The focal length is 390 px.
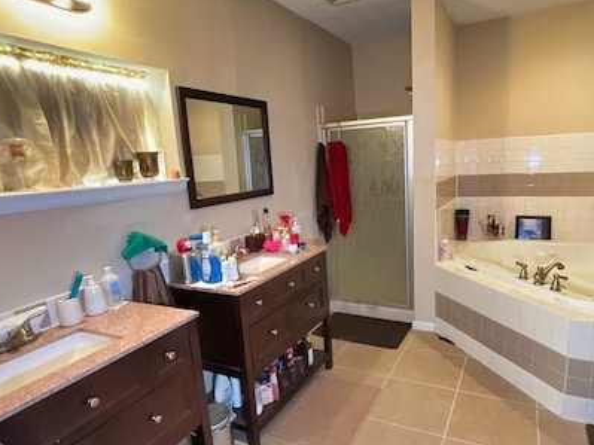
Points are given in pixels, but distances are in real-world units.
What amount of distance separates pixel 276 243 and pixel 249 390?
0.93 meters

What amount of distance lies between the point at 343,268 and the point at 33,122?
2.50m

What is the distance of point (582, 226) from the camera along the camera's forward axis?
116 inches

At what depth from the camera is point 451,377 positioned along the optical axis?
7.65 feet

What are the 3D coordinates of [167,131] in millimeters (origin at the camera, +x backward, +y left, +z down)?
(-2013, 625, -445)

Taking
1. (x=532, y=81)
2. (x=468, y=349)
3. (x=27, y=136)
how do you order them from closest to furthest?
(x=27, y=136) → (x=468, y=349) → (x=532, y=81)

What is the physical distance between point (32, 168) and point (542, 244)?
3275 millimetres

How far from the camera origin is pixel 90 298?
1.62 meters

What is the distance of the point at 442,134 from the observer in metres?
2.87

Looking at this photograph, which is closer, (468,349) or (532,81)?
(468,349)

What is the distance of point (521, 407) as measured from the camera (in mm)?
1986

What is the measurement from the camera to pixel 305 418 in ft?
6.93

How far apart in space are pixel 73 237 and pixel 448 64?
2.81 m

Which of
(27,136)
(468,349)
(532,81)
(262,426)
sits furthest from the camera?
(532,81)

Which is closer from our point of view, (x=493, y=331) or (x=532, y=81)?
(x=493, y=331)

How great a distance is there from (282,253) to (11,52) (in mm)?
1541

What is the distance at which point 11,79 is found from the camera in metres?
1.52

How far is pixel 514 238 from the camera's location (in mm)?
3148

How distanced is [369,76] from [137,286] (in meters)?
2.91

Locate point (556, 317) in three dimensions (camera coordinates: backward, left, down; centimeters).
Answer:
(-188, -135, 49)

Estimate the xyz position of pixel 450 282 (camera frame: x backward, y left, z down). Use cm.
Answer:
(-268, -111, 43)

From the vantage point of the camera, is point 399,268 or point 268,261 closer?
point 268,261

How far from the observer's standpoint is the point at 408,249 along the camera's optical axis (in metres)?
3.07
